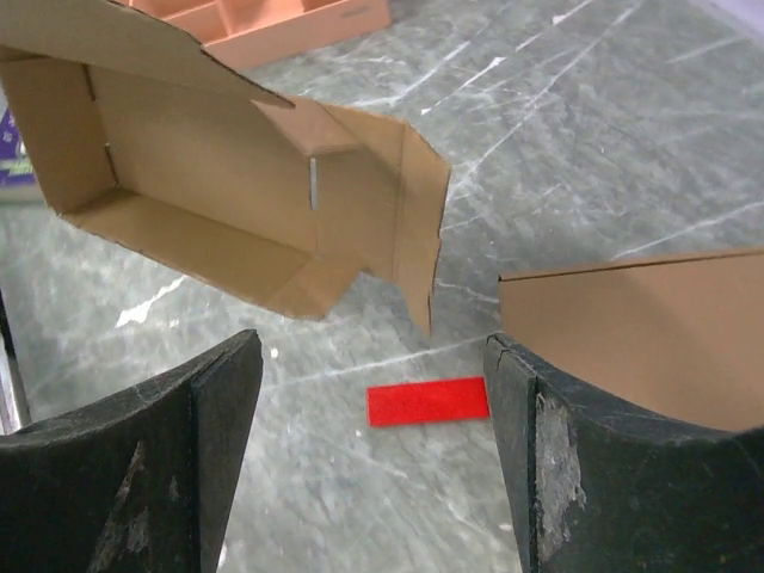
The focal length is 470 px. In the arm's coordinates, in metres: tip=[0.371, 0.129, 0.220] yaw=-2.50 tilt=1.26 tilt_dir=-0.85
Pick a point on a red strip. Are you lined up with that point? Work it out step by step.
Red strip: pixel (438, 400)
Spot straight below the gripper: (448, 407)
Offset right in the image ~ -0.006 m
Offset up in the image ~ 0.005 m
Image right, in the arm's axes = (cos(yaw), sin(yaw)) = (cos(-2.50), sin(-2.50)) = (-0.801, -0.598)
Image up, in the arm's axes = (-sin(yaw), cos(yaw)) = (0.598, -0.801)
Move = offset right * image right + offset up * image up = -0.006 * (-0.801, -0.598) + 0.005 * (0.598, -0.801) = (0.008, 0.000) m
Goal = tip + move = (0.371, 0.129) + (0.008, 0.000) = (0.379, 0.129) m
Length of the move = sqrt(0.008**2 + 0.000**2) = 0.008 m
Lined up (within 0.02 m)? 0.008 < 0.02, so yes
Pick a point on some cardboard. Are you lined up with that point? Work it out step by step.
Cardboard: pixel (269, 196)
Spot straight below the gripper: (448, 407)
Offset right in the image ~ -0.089 m
Offset up in the image ~ 0.109 m
Image right, in the arm's axes = (cos(yaw), sin(yaw)) = (cos(-2.50), sin(-2.50)) = (-0.801, -0.598)
Image up, in the arm's axes = (-sin(yaw), cos(yaw)) = (0.598, -0.801)
Move = offset right * image right + offset up * image up = -0.089 * (-0.801, -0.598) + 0.109 * (0.598, -0.801) = (0.136, -0.034) m
Goal = tip + move = (0.371, 0.129) + (0.136, -0.034) = (0.507, 0.095) m
Length of the move = sqrt(0.136**2 + (-0.034)**2) = 0.140 m
Lined up (within 0.02 m)? 0.140 >= 0.02, so no
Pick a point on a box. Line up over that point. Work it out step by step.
Box: pixel (245, 32)
Spot straight below the gripper: (448, 407)
Offset right in the image ~ -0.190 m
Offset up in the image ~ 0.370 m
Image right, in the arm's axes = (cos(yaw), sin(yaw)) = (cos(-2.50), sin(-2.50)) = (-0.801, -0.598)
Image up, in the arm's axes = (-sin(yaw), cos(yaw)) = (0.598, -0.801)
Move = offset right * image right + offset up * image up = -0.190 * (-0.801, -0.598) + 0.370 * (0.598, -0.801) = (0.373, -0.183) m
Goal = tip + move = (0.371, 0.129) + (0.373, -0.183) = (0.744, -0.054) m
Length of the move = sqrt(0.373**2 + (-0.183)**2) = 0.415 m
Already lined up (within 0.02 m)? 0.415 >= 0.02, so no
